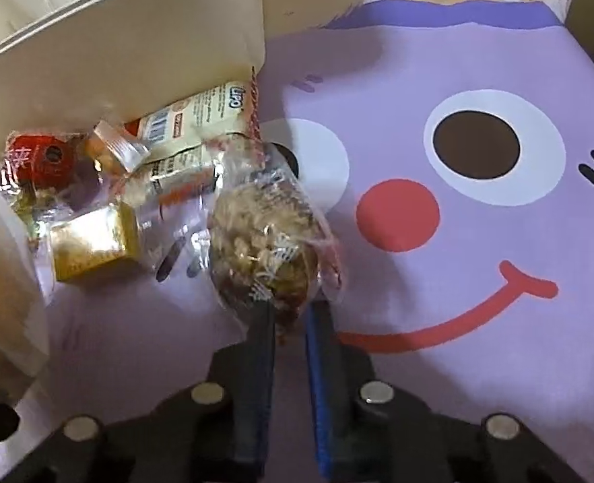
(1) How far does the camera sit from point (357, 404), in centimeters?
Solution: Roughly 8.0 cm.
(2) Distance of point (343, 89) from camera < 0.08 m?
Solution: No.
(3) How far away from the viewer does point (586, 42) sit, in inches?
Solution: Roughly 8.7 in.
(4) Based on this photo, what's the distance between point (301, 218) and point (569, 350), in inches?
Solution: Roughly 4.1 in.
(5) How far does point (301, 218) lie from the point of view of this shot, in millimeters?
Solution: Roughly 129 mm.
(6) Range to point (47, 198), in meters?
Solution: Roughly 0.187 m.
